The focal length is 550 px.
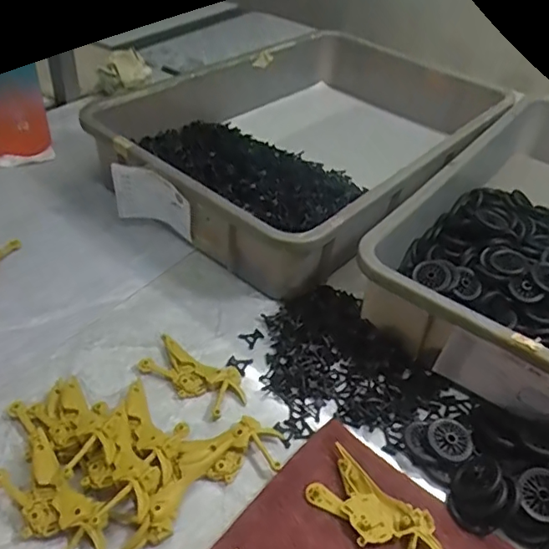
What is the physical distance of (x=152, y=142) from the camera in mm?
711

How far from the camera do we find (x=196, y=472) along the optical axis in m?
0.420

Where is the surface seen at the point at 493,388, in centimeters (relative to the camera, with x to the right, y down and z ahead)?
(19.2, 10.0, 47.8)

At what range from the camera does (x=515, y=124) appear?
832mm

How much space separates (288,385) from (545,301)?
294 mm

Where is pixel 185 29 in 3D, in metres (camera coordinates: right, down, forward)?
(-0.165, -0.452, 1.006)

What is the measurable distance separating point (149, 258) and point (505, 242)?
1.323 ft

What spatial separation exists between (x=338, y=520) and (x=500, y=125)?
55.0cm

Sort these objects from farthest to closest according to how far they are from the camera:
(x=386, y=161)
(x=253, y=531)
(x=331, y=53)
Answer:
(x=331, y=53), (x=386, y=161), (x=253, y=531)

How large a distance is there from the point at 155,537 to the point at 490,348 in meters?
0.299

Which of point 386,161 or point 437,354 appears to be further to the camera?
point 386,161

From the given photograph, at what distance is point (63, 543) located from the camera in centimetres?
38.3

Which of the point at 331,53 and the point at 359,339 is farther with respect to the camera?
the point at 331,53

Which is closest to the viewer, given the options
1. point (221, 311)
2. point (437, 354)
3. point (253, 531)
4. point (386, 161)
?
point (253, 531)

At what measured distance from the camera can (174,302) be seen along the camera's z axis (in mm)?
573

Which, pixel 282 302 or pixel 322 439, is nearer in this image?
pixel 322 439

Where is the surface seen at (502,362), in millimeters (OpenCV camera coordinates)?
(189, 73, 453)

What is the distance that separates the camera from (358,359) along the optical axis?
514 mm

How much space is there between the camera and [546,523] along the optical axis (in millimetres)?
391

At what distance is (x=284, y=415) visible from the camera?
476 mm

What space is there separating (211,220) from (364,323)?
188 millimetres

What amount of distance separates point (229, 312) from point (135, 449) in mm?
183

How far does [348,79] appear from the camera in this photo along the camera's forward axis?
0.969m
